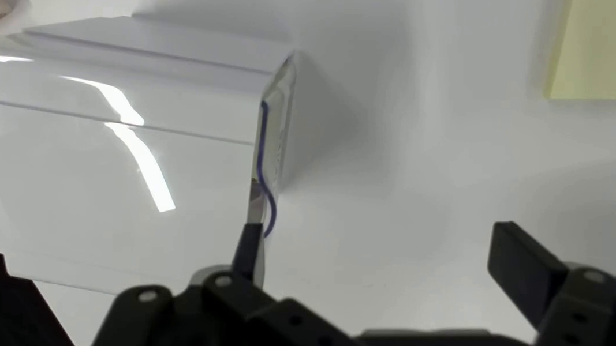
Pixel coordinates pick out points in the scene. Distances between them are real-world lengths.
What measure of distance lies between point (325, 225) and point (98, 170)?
19.2 centimetres

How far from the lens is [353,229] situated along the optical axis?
0.328 m

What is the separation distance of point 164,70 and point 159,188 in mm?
47

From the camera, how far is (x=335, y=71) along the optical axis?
281 mm

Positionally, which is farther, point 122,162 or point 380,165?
point 380,165

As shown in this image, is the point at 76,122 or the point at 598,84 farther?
the point at 598,84

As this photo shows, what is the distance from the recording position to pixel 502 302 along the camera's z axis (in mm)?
344

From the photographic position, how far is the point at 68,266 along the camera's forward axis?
19.4cm

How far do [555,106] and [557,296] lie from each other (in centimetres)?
21.7

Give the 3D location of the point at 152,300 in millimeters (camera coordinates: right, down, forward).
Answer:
(-39, 32, 105)

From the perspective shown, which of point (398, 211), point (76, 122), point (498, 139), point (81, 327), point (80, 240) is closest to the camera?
point (76, 122)

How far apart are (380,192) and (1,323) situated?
1659 mm

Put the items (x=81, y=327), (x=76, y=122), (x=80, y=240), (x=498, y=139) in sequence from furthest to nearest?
(x=81, y=327) > (x=498, y=139) > (x=80, y=240) > (x=76, y=122)

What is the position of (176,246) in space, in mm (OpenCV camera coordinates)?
(-57, 32, 182)

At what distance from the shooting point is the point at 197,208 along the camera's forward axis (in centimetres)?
17.3

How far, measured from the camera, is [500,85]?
0.907 ft

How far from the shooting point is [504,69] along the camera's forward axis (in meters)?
0.272

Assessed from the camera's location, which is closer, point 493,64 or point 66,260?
point 66,260

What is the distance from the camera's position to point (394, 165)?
0.304m

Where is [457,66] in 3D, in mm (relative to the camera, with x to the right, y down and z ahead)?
(95, -68, 274)

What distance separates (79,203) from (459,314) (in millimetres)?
302

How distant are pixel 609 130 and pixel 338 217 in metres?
0.189

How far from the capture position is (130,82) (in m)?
0.155
